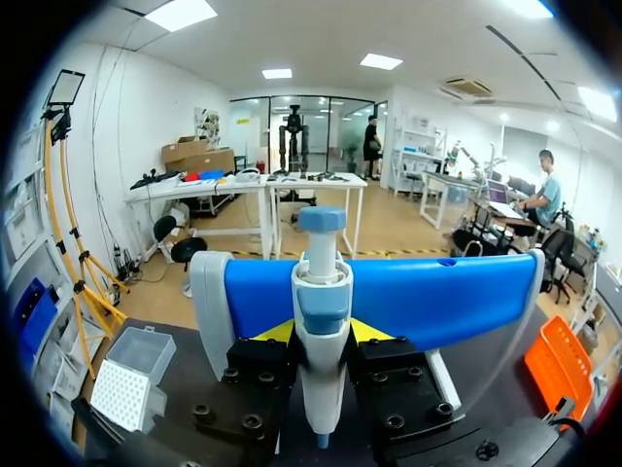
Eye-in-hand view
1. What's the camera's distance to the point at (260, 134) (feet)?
15.8 ft
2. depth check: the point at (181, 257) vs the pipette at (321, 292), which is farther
The point at (181, 257)
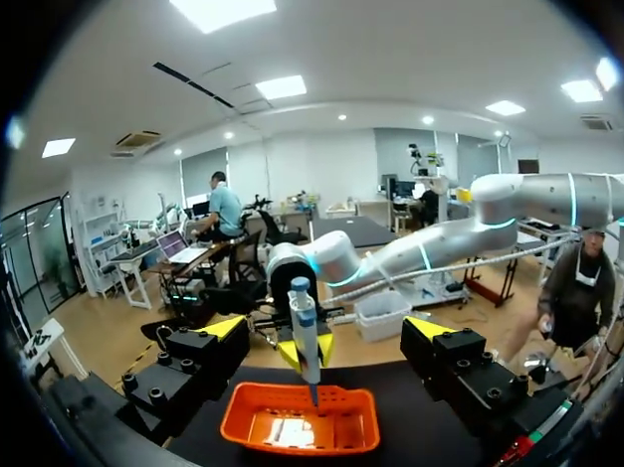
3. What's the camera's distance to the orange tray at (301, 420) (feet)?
1.1 ft
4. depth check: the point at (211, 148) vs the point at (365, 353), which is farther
The point at (211, 148)
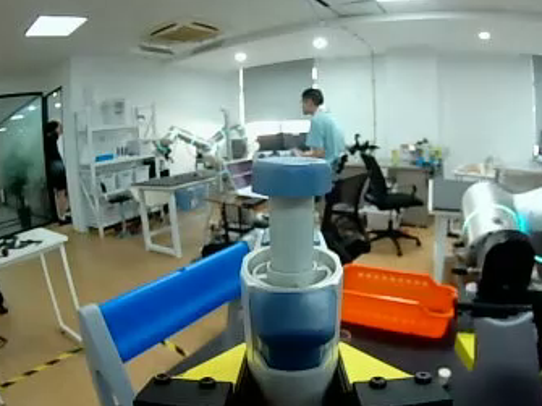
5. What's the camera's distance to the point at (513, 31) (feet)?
10.0 ft
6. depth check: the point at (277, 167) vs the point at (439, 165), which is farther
The point at (439, 165)
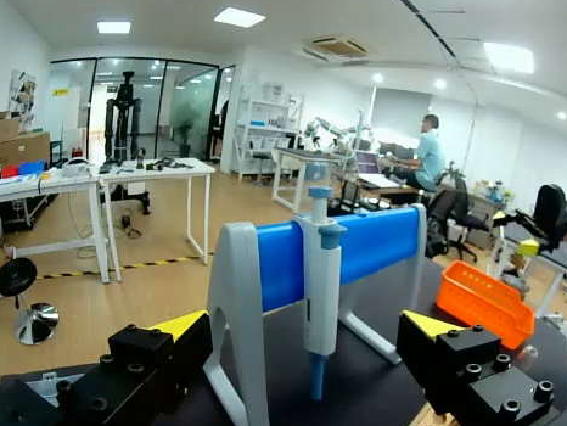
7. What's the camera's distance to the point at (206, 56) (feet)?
15.6 ft
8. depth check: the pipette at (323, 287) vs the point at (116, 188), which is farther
The point at (116, 188)
